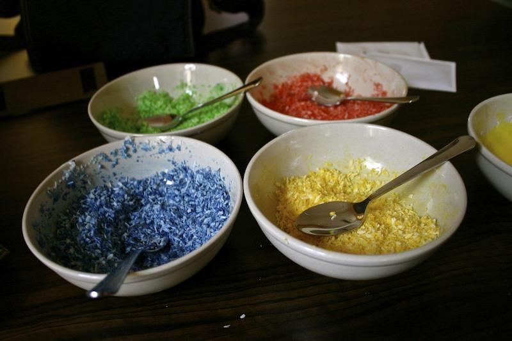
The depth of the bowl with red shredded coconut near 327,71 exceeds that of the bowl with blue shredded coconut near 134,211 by 15 centimetres.
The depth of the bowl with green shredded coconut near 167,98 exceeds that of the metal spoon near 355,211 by 17 centimetres.
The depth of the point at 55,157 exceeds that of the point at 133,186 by 6 centimetres.
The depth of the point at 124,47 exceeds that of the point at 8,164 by 12 centimetres.
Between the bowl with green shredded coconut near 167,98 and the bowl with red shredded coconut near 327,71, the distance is 17 centimetres.
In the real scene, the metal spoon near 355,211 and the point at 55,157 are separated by 27 centimetres, point to point.
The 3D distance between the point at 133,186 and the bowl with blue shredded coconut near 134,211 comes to 2 centimetres.
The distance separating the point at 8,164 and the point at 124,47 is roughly 20 centimetres.
